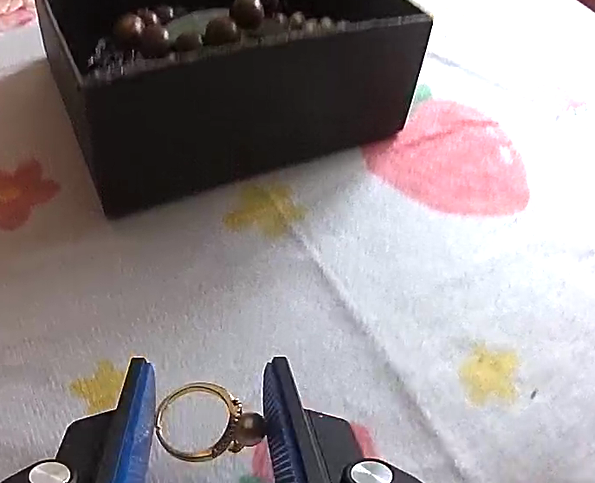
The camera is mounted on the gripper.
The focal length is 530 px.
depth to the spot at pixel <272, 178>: 195 mm
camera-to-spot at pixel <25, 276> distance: 154 mm
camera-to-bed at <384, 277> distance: 172 mm
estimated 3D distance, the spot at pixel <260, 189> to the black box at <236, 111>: 35 mm
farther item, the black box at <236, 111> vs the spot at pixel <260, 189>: the spot at pixel <260, 189>
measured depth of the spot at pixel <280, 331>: 155 mm
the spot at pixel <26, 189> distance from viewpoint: 178 mm
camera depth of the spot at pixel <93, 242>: 166 mm
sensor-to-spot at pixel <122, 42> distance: 191 mm
